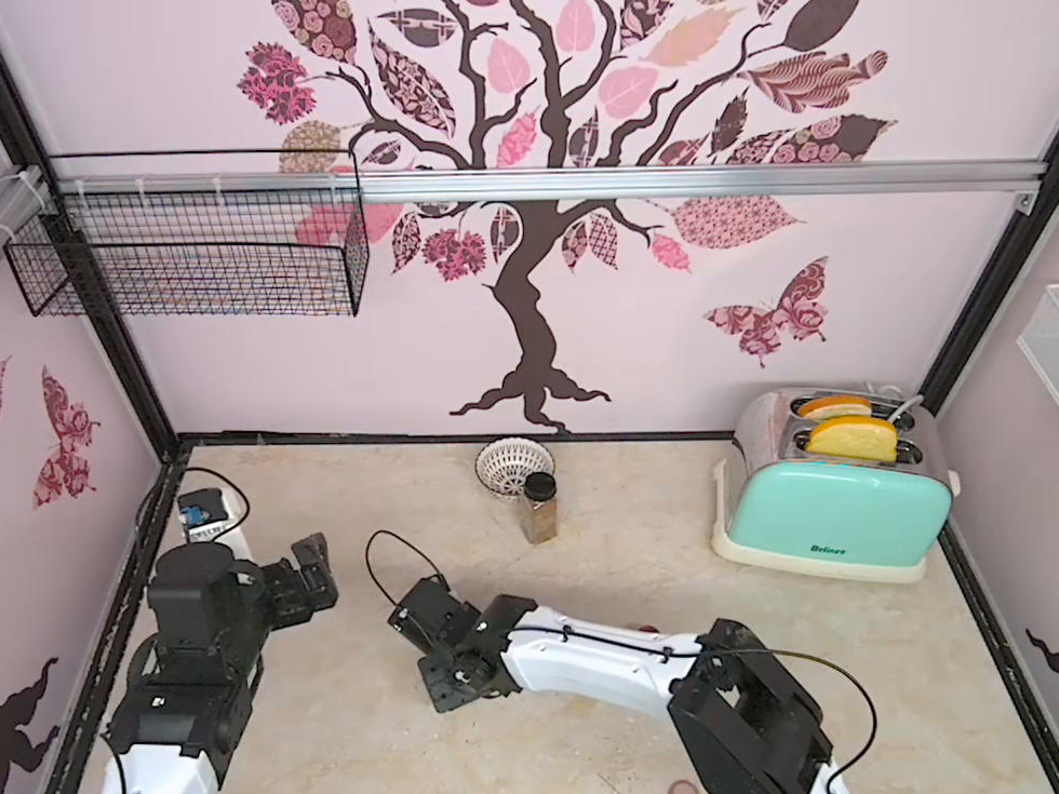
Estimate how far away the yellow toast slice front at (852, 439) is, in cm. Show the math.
Opposite edges: (805, 439), (898, 439)
Actual span: about 10.7 cm
Apparent span = 898 - 805 = 93 px
Focal length: about 780 px
Distance = focal length * actual span / apparent span = 780 * 10.7 / 93 = 89.7 cm
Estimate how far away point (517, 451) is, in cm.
116.1
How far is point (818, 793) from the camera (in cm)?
58.9
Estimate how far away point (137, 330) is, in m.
1.14
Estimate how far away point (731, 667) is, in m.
0.61
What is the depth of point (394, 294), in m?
1.08
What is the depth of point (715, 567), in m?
1.08
